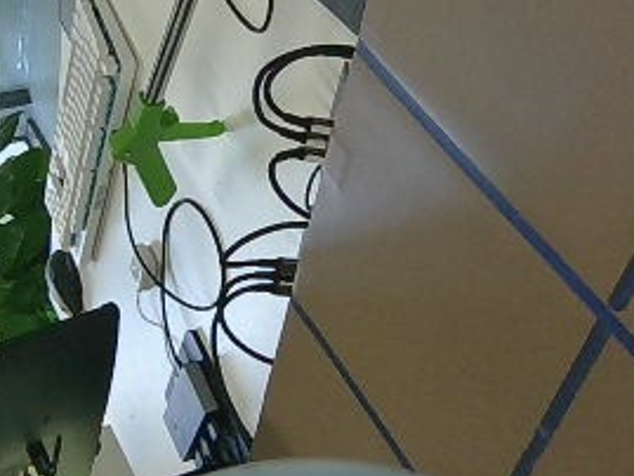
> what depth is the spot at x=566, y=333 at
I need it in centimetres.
59.6 centimetres
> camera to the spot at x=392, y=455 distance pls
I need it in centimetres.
78.9 centimetres
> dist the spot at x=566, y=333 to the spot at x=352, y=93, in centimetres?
21.5 centimetres
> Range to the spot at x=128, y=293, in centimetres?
142.4 centimetres
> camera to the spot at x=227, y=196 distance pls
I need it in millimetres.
1081 millimetres
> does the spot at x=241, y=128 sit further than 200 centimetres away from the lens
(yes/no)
no
